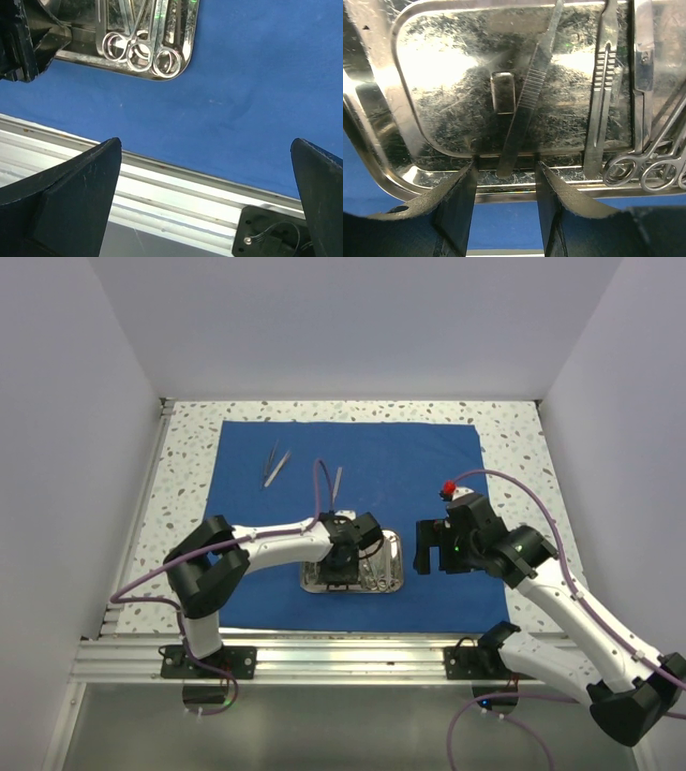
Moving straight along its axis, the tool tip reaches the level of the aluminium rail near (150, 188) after 70 mm.
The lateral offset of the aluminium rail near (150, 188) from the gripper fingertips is 68 mm to the left.
